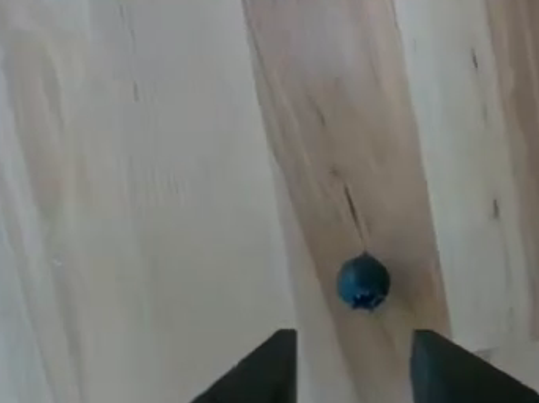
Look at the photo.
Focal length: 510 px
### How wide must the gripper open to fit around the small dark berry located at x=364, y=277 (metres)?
0.014 m.

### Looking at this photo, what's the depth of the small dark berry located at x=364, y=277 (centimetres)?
13.9 cm.

